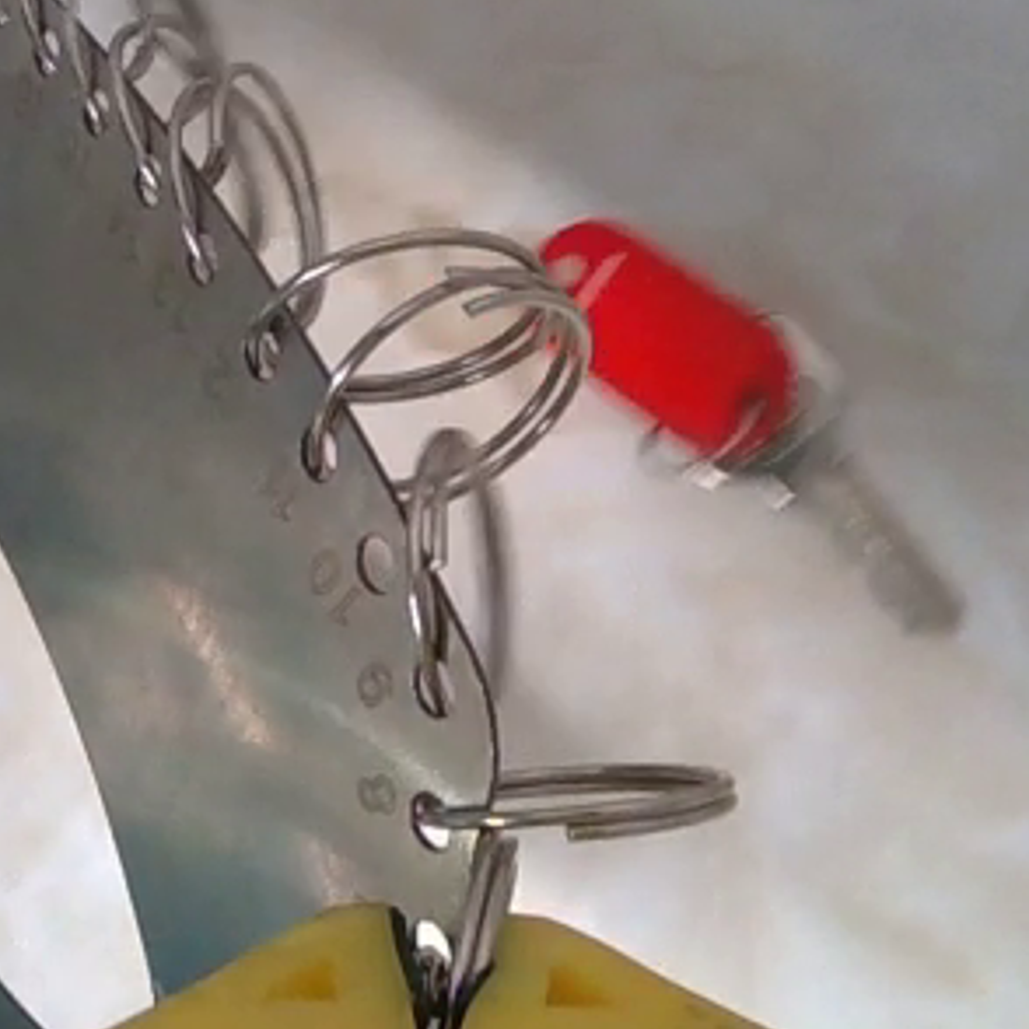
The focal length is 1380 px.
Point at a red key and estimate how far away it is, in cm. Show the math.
Location: (680, 348)
Endpoints: (544, 252), (783, 422)
Apparent size = sqrt((783 - 544)^2 + (422 - 252)^2) = 293 px
Physical size ≈ 4.7 cm
Depth = focal length * physical size / apparent size = 1380 * 4.7 / 293 = 22.1 cm
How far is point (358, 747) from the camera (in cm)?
10.3
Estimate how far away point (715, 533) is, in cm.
20.5
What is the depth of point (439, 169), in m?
0.231
